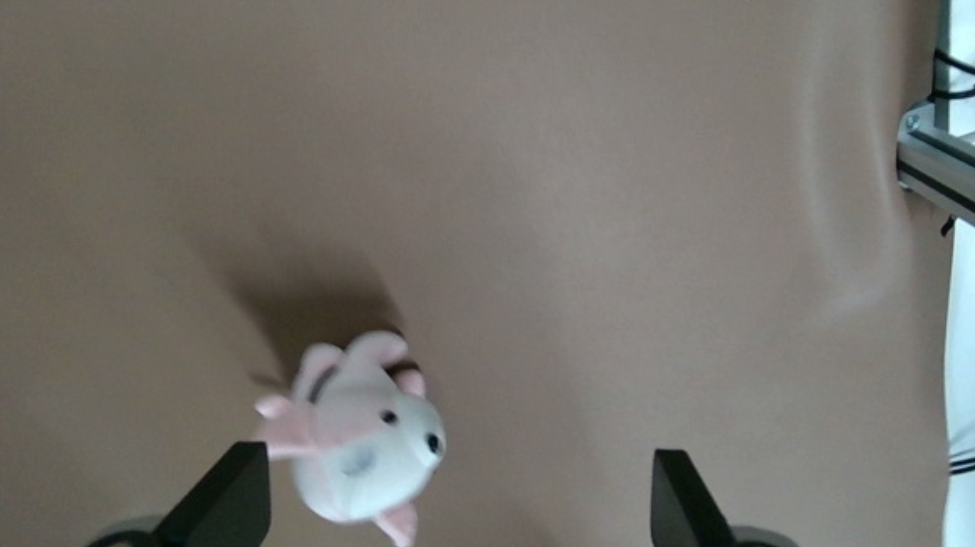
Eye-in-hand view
<question>Relative to where the hand is now, is the pink toy at <359, 432> left or right?</question>
<answer>left</answer>
<question>What's the approach-axis offset to the pink toy at <359, 432> from the fingertips? (Unit: cm) Number only.</question>
<answer>27.9</answer>
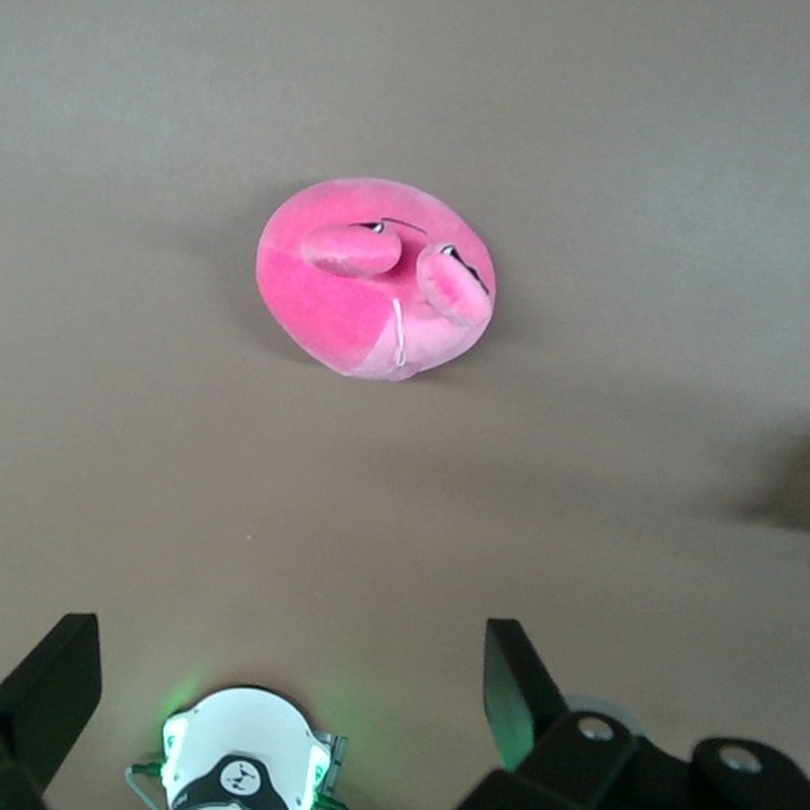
<question>Relative to where the hand is now, is the pink toy at <375, 277> left or right?</question>
<answer>right</answer>
<question>What's the approach-axis offset to the pink toy at <375, 277> from the fingertips? (Unit: cm) Number only.</question>
<answer>28.0</answer>
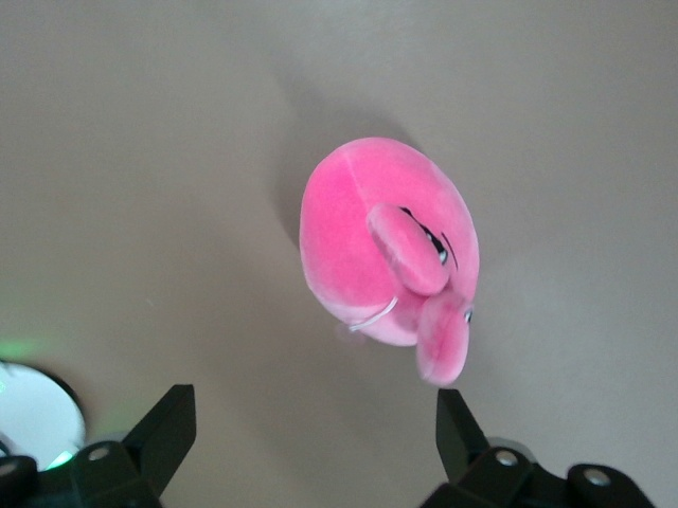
<question>Relative to where the hand is now, is the pink toy at <389, 242> left or right?</question>
<answer>right</answer>
<question>What's the approach-axis offset to the pink toy at <389, 242> from the fingertips? (Unit: cm) Number only.</question>
<answer>7.9</answer>
